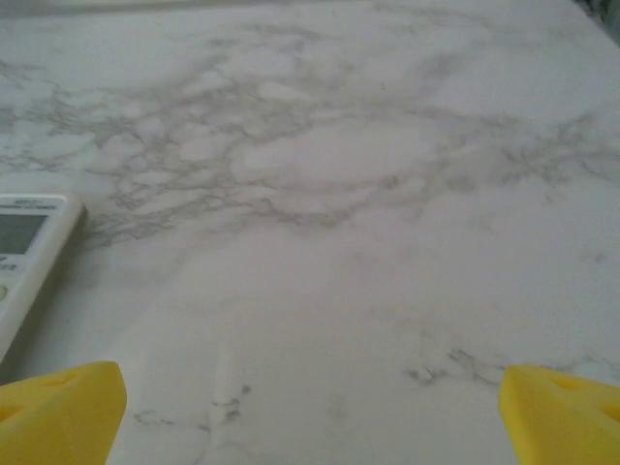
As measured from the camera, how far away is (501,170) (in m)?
0.216

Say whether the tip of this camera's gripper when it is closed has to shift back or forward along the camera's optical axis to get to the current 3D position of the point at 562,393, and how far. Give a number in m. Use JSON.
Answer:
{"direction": "back", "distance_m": 0.020}

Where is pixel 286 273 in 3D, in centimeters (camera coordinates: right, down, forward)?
(-1.1, 1.8, 18.2)

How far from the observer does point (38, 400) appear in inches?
2.77

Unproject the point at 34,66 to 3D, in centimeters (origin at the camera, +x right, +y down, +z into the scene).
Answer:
(-22.1, -13.6, 30.3)

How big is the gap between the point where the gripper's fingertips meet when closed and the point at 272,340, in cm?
7.2

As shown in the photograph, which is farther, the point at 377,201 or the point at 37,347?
the point at 377,201

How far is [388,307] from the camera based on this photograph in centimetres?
16.9

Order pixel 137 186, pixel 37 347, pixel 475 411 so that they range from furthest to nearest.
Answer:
1. pixel 137 186
2. pixel 37 347
3. pixel 475 411

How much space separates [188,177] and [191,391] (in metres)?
0.121

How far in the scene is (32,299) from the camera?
0.158 meters

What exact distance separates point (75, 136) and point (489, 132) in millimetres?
267

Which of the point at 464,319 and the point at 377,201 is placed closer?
the point at 464,319

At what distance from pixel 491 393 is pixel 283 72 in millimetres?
246

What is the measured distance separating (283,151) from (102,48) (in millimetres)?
206

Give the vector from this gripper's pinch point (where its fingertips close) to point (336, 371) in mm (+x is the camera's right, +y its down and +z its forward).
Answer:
(10, 19, 60)

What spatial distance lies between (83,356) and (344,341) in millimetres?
111

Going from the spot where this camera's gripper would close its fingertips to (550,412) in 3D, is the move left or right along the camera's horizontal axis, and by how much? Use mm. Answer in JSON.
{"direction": "right", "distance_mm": 47}

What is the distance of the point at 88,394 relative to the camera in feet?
0.263

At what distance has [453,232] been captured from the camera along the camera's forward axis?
0.192m

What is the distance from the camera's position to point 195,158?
232mm

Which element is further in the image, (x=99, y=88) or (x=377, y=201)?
(x=99, y=88)

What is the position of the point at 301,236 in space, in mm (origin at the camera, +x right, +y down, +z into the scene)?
(-4, 1, 194)

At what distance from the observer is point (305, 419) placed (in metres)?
0.143

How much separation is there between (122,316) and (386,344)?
118 millimetres

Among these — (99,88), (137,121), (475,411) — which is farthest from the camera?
(99,88)

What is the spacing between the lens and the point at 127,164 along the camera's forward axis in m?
0.231
